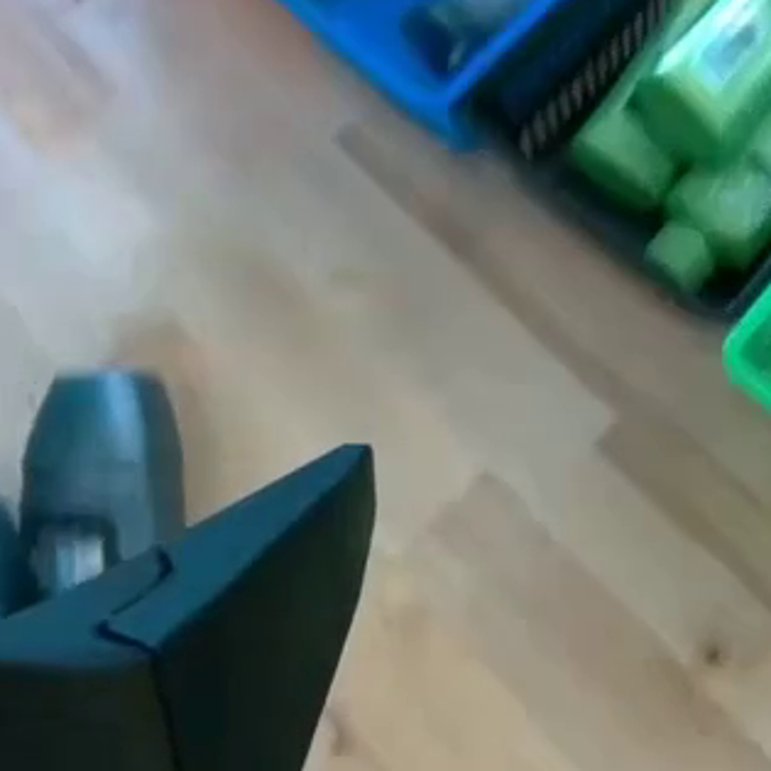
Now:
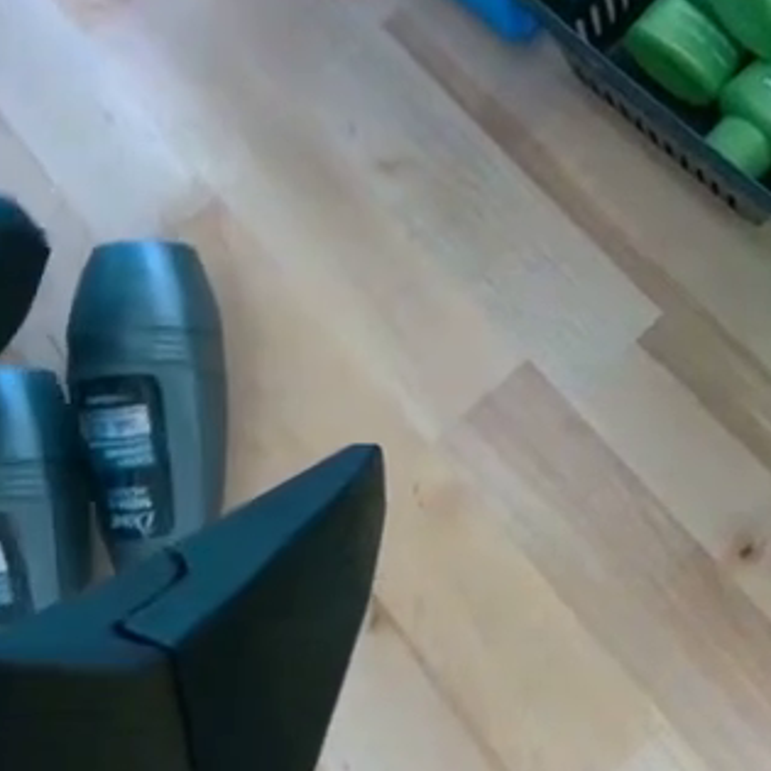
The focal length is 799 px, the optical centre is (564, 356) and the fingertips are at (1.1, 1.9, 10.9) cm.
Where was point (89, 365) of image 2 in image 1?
[43, 502]
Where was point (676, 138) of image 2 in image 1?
[619, 252]
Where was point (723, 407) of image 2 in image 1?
[681, 509]
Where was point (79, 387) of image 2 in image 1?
[32, 522]
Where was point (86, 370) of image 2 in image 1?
[40, 507]
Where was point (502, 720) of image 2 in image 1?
out of view
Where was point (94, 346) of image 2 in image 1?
[49, 481]
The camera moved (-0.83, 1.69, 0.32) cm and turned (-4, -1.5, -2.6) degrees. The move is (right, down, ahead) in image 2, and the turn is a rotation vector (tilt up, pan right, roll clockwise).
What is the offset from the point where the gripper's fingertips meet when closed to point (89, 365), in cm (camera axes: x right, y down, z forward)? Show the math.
In image 1: (43, 502)
Lens distortion: small
Without the rotation = (43, 502) rotated by (4, 1.5, 2.6) degrees = (72, 420)
Disparity in y = 420 - 365 = 55 px
Pixels from centre = 420 - 356 = 64 px
Depth = (focal length · move down - pixels from centre · move ahead) / disparity = (799 · 1.69 - 64 · 0.32) / 55 = (1350.31 - 20.48) / 55 = 1329.83 / 55 = 24.2 cm
Right of the camera = (x - centre x) · depth / focal length = (89 - 564) · 24.2 / 799 = -14.4 cm
Down from the camera = (y - centre y) · depth / focal length = (365 - 356) · 24.2 / 799 = 0.3 cm
From the fingertips = (right, down, depth) - fingertips = (-14.4, 0.3, 24.2) - (1.1, 1.9, 10.9) = (-15.5, -1.6, 13.3) cm
Would the fingertips close on that exact spot? no
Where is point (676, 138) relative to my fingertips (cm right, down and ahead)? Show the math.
In image 1: (619, 252)
Lens distortion: small
Without the rotation = (619, 252) rotated by (4, 1.5, 2.6) degrees = (647, 198)
Disparity in y = 198 - 138 = 60 px
Pixels from centre = 198 - 356 = -158 px
Depth = (focal length · move down - pixels from centre · move ahead) / disparity = (799 · 1.69 - (-158) · 0.32) / 60 = (1350.31 - (-50.56)) / 60 = 1400.87 / 60 = 23.3 cm
Right of the camera = (x - centre x) · depth / focal length = (676 - 564) · 23.3 / 799 = 3.3 cm
Down from the camera = (y - centre y) · depth / focal length = (138 - 356) · 23.3 / 799 = -6.4 cm
From the fingertips = (right, down, depth) - fingertips = (3.3, -6.4, 23.3) - (1.1, 1.9, 10.9) = (2.2, -8.3, 12.4) cm
Would the fingertips close on that exact spot? no
